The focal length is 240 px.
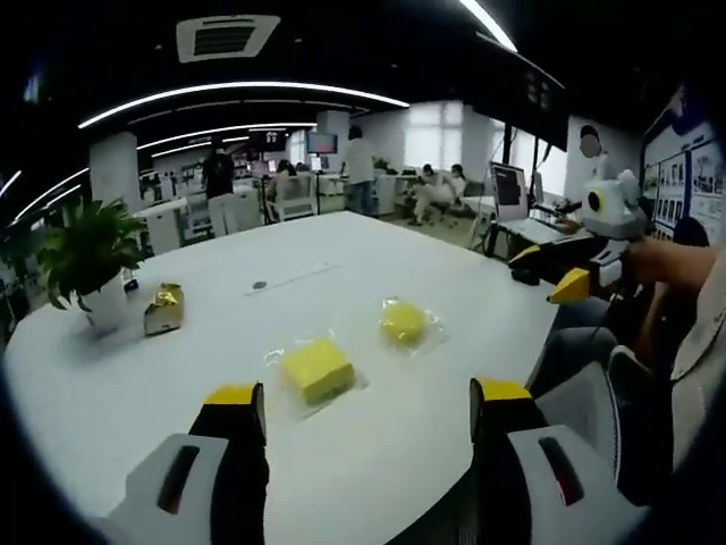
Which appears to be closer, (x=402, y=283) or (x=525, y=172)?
(x=402, y=283)

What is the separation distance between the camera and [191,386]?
28.6 centimetres

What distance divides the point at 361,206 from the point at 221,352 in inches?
144.04

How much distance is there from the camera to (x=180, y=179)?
12.301ft

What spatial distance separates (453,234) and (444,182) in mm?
1026

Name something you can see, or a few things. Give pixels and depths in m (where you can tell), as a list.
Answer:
- square block [317, 370]: 0.311 m
- potted plant [89, 256]
- round block [403, 321]: 0.421 m
- large white desk [340, 273]: 0.671 m

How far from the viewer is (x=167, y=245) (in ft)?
7.364

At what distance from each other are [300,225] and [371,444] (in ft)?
3.371

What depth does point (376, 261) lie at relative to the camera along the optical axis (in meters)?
0.744

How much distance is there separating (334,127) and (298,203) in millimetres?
4433

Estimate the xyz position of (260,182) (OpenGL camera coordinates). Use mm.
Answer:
(-1629, 1365, -3202)

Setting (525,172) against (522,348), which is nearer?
(522,348)

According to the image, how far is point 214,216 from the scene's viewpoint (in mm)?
2414

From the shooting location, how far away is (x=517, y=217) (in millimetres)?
903

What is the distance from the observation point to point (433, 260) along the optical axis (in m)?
0.767

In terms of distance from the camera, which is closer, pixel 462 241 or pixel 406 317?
pixel 406 317

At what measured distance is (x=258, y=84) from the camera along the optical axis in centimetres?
291.5

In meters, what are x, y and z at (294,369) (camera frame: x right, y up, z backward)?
(-0.105, -0.138, -0.312)
